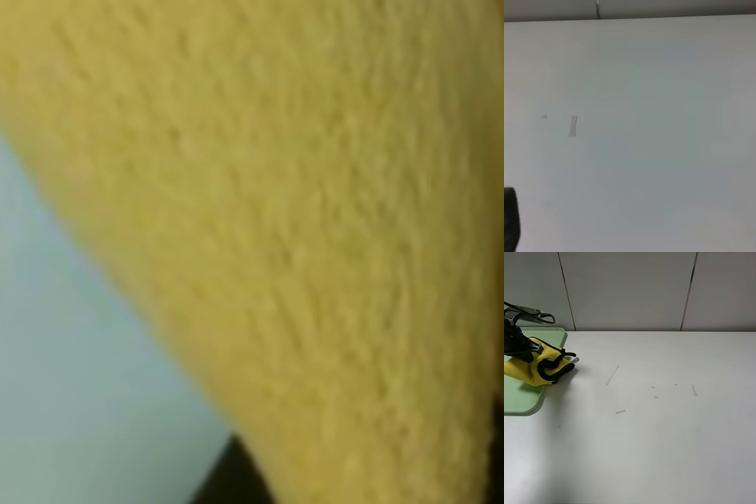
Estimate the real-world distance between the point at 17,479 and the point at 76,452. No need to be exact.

About 0.01 m.

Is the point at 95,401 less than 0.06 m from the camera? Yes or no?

No.

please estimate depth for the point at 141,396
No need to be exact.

About 0.14 m.

